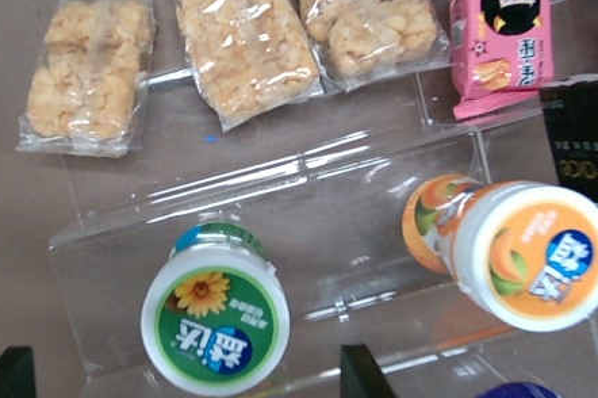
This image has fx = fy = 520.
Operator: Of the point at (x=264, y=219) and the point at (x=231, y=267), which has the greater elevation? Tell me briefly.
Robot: The one that's higher is the point at (x=231, y=267).
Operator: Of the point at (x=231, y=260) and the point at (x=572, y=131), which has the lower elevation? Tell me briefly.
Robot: Of the point at (x=231, y=260) and the point at (x=572, y=131), the point at (x=572, y=131) is lower.
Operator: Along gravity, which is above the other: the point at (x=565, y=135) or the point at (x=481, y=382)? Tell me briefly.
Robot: Of the point at (x=565, y=135) and the point at (x=481, y=382), the point at (x=481, y=382) is higher.
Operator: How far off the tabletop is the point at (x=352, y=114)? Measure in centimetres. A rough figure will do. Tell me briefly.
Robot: The point at (x=352, y=114) is 0 cm above the tabletop.
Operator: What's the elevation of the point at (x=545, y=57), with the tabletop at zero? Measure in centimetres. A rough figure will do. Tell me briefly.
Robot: Relative to the tabletop, the height of the point at (x=545, y=57) is 7 cm.
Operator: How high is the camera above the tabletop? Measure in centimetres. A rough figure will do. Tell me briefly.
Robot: The camera is 36 cm above the tabletop.
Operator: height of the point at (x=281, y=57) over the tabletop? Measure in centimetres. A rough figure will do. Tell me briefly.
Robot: Measured up from the tabletop, the point at (x=281, y=57) is at 5 cm.
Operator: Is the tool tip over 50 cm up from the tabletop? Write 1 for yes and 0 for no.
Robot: 0
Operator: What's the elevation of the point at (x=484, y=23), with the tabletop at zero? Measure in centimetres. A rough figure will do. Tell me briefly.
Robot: The point at (x=484, y=23) is 7 cm above the tabletop.
